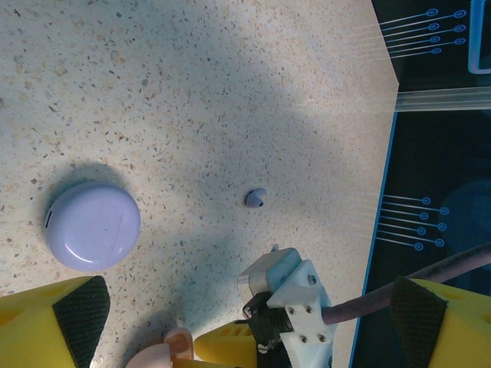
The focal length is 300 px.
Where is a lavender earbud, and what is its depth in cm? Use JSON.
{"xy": [255, 198], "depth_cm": 28.6}
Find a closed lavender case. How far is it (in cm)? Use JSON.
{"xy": [93, 224], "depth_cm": 15.4}
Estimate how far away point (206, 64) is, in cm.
23.0
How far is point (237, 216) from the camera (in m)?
0.281
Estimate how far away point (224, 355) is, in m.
0.219
